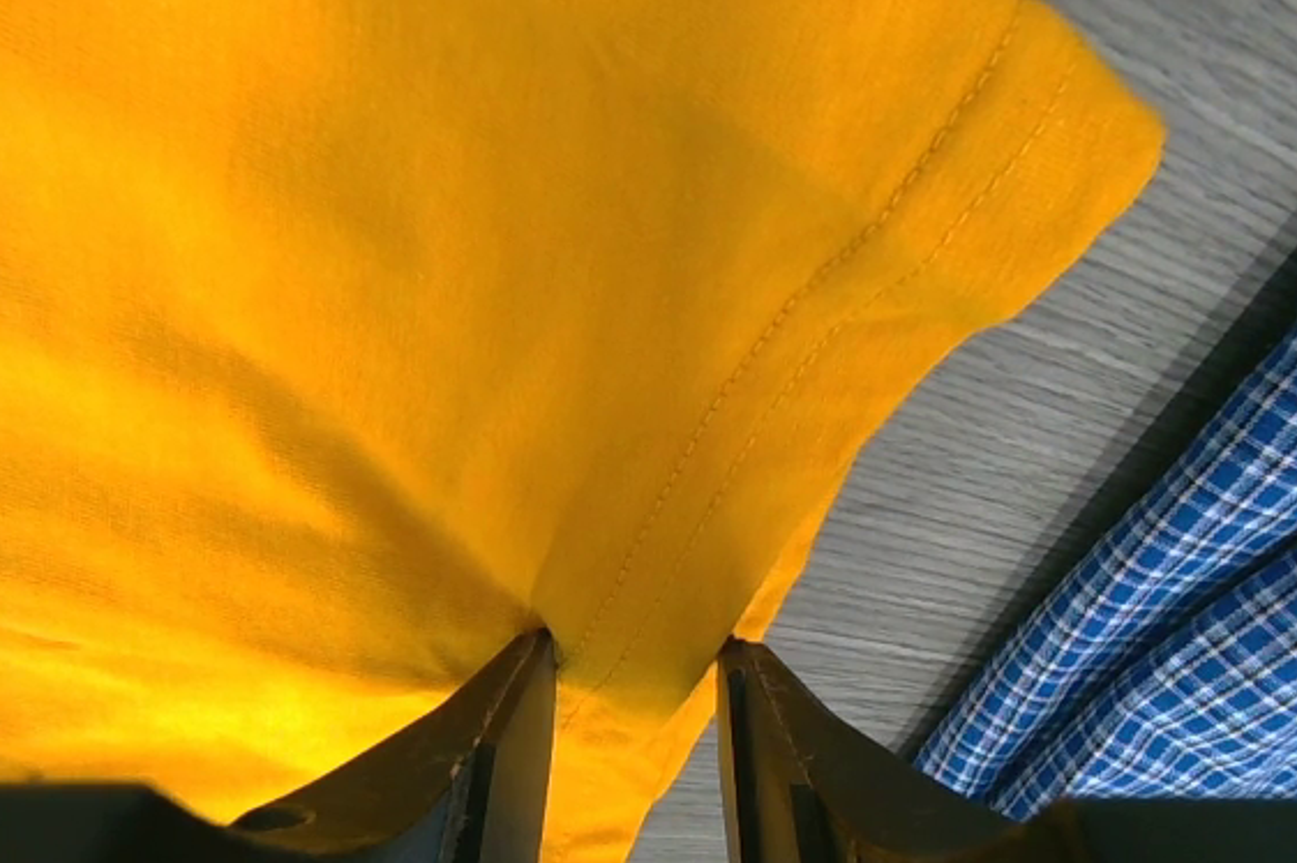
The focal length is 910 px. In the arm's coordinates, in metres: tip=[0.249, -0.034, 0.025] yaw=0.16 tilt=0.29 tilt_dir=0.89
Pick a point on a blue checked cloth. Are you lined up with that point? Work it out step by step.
Blue checked cloth: pixel (1208, 621)
Going straight down, the gripper lands at: (638, 654)
Error right in the image ≈ 0.098 m
Error up in the image ≈ 0.000 m
Image right, in the arm's axes = (cos(yaw), sin(yaw)) = (cos(0.16), sin(0.16)) = (0.987, 0.159)
Image up, in the arm's axes = (-sin(yaw), cos(yaw)) = (-0.159, 0.987)
Move = error right × image right + error up × image up = 0.098 × (0.987, 0.159) + 0.000 × (-0.159, 0.987) = (0.097, 0.016) m
Target = tip + move = (0.249, -0.034) + (0.097, 0.016) = (0.346, -0.018) m
Distance to move = √(0.097² + 0.016²) = 0.098 m
Lined up (within 0.02 m)? 0.098 ≥ 0.02, so no
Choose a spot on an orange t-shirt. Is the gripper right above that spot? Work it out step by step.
Orange t-shirt: pixel (264, 342)
Going straight down, the gripper lands at: (638, 654)
Error right in the image ≈ -0.046 m
Error up in the image ≈ 0.057 m
Image right, in the arm's axes = (cos(yaw), sin(yaw)) = (cos(0.16), sin(0.16)) = (0.987, 0.159)
Image up, in the arm's axes = (-sin(yaw), cos(yaw)) = (-0.159, 0.987)
Move = error right × image right + error up × image up = -0.046 × (0.987, 0.159) + 0.057 × (-0.159, 0.987) = (-0.054, 0.049) m
Target = tip + move = (0.249, -0.034) + (-0.054, 0.049) = (0.195, 0.015) m
Distance to move = √((-0.054)² + 0.049²) = 0.073 m
Lined up (within 0.02 m)? 0.073 ≥ 0.02, so no
